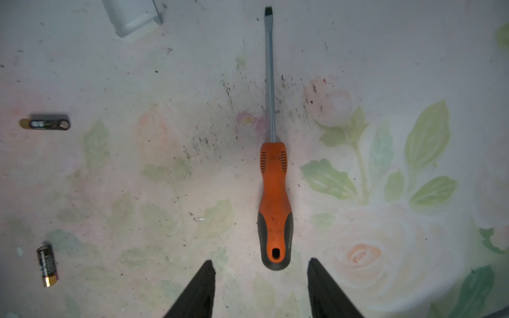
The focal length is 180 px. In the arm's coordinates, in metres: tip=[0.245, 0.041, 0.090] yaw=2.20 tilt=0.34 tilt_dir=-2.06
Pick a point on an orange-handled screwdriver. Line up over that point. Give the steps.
Orange-handled screwdriver: pixel (275, 206)
Where the gripper would land: (266, 223)
Offset right in the picture: about 0.007 m
Offset up in the picture: about 0.012 m
Picture right, in the arm's axes = (cos(yaw), sin(yaw)) = (cos(2.20), sin(2.20)) = (-0.589, 0.808)
Picture up, in the arm's axes = (-sin(yaw), cos(yaw)) = (-0.808, -0.589)
Move = offset right * picture right + offset up * picture up = 0.007 * (-0.589, 0.808) + 0.012 * (-0.808, -0.589) = (-0.014, -0.001) m
Target = tip + move = (0.245, 0.041) + (-0.014, -0.001) = (0.231, 0.040) m
Distance to move = sqrt((-0.014)^2 + (-0.001)^2) = 0.014 m
Already lined up (within 0.02 m)? 0.014 < 0.02, so yes
